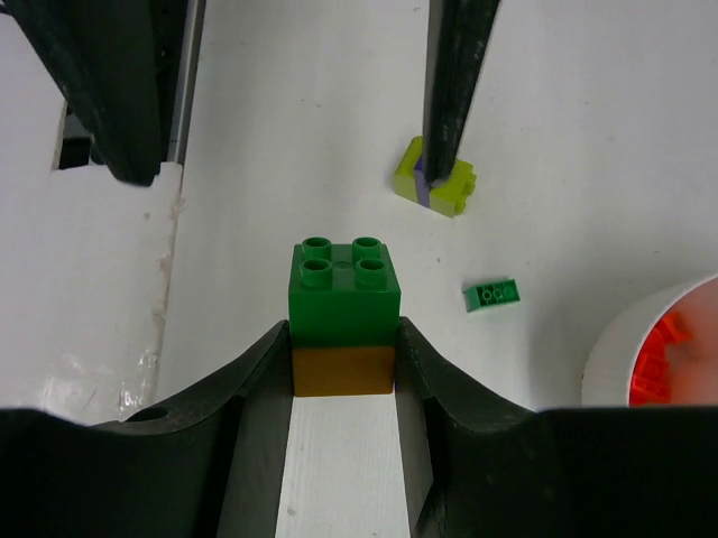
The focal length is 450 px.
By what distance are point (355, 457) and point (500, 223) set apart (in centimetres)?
19.7

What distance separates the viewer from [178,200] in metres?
0.37

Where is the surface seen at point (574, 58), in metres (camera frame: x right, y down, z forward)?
(0.164, -0.164, 0.337)

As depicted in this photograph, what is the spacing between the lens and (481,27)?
81mm

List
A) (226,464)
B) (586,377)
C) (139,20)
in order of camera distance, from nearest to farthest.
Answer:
(226,464) < (139,20) < (586,377)

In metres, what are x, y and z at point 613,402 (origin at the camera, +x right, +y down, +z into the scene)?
(0.123, 0.064, 0.215)

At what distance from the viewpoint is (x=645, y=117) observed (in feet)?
1.05

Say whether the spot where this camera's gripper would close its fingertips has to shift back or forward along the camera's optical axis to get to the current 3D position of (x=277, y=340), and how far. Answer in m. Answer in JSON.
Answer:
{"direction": "back", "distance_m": 0.028}

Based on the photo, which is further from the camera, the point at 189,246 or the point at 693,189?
the point at 189,246

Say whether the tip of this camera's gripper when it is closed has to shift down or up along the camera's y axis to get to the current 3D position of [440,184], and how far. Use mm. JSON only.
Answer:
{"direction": "up", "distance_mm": 41}

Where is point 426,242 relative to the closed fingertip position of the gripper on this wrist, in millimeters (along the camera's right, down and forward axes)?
(54, -41, 180)

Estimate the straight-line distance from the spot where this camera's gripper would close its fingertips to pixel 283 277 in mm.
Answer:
201

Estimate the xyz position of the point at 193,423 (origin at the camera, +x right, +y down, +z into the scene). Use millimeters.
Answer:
(-26, 23, 68)

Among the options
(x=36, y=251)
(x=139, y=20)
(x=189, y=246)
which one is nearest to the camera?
(x=139, y=20)

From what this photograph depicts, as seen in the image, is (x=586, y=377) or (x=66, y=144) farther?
(x=66, y=144)

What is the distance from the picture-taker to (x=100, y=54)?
0.09 metres

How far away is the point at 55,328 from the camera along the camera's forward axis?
1.201ft

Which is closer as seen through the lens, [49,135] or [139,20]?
[139,20]

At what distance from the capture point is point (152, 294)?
1.173ft

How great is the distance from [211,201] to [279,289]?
9.8 cm

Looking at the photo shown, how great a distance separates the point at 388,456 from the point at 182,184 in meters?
0.27

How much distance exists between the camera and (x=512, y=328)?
30.7 centimetres

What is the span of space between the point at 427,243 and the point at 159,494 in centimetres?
28.8

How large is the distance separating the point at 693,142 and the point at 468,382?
1.074 feet

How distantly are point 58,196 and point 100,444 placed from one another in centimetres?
43.5

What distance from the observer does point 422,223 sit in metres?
0.33

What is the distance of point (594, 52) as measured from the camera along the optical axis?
335 millimetres
